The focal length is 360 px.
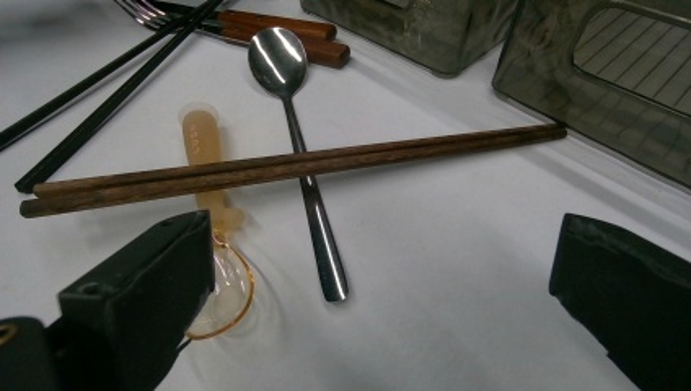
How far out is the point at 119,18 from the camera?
29.4 cm

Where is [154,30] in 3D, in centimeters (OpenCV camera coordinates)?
(-15.0, -13.0, 27.6)

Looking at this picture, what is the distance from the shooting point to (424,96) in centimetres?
20.7

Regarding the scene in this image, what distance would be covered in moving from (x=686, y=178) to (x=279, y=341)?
0.186 metres

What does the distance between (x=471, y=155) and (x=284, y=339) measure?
0.122 m

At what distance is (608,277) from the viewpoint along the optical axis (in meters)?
0.074

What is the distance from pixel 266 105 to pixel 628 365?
0.196 metres

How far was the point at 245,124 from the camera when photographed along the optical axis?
0.661ft

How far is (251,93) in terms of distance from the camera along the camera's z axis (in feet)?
0.717

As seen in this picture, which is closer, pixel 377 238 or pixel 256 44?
pixel 377 238

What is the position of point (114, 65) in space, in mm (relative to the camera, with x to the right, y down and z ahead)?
(-160, -90, 244)

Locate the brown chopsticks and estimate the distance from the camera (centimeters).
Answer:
(294, 166), 15.9 centimeters

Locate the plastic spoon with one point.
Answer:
(219,245)

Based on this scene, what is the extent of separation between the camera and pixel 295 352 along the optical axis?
126mm

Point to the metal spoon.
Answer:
[302,147]

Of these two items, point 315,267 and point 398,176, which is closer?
point 315,267

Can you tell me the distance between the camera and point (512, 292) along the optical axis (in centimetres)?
13.4

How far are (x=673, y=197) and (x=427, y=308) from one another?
4.86 inches

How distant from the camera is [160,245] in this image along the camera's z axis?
65 millimetres

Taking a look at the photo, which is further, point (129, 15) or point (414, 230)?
point (129, 15)
